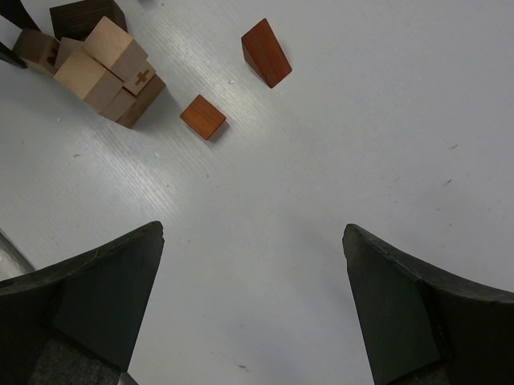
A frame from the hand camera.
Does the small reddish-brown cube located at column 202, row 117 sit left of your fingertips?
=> yes
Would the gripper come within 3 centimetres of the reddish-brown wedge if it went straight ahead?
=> yes
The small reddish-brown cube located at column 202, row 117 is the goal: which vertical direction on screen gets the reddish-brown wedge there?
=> down
